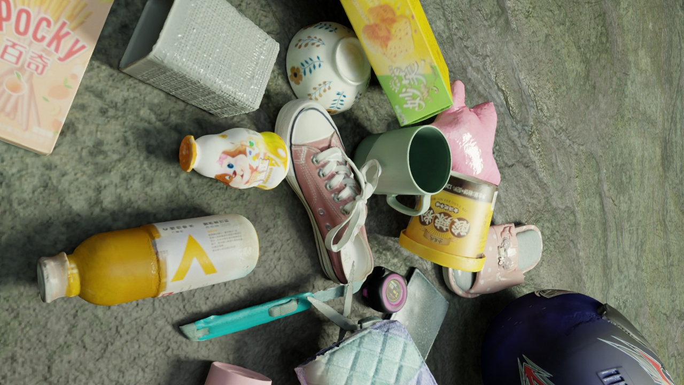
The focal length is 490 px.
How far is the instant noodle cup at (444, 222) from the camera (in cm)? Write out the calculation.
Edge pixels: (464, 174), (438, 264)
Real size parallel to the image plane ≈ 12.7 cm
Apparent size = √((464 - 438)² + (264 - 174)²) = 94 px
Depth = focal length × real size / apparent size = 490 × 12.7 / 94 = 66.2 cm
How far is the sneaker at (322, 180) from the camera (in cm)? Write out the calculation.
Edge pixels: (295, 99), (367, 276)
Real size parallel to the image plane ≈ 22.6 cm
Apparent size = √((367 - 295)² + (276 - 99)²) = 191 px
Depth = focal length × real size / apparent size = 490 × 22.6 / 191 = 58.0 cm
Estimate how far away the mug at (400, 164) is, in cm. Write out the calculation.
Edge pixels: (353, 160), (451, 160)
Real size parallel to the image plane ≈ 12.6 cm
Apparent size = 451 - 353 = 98 px
Depth = focal length × real size / apparent size = 490 × 12.6 / 98 = 63.0 cm
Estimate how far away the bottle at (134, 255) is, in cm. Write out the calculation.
Edge pixels: (37, 281), (258, 239)
Real size parallel to the image plane ≈ 20.9 cm
Apparent size = √((258 - 37)² + (281 - 239)²) = 225 px
Depth = focal length × real size / apparent size = 490 × 20.9 / 225 = 45.5 cm
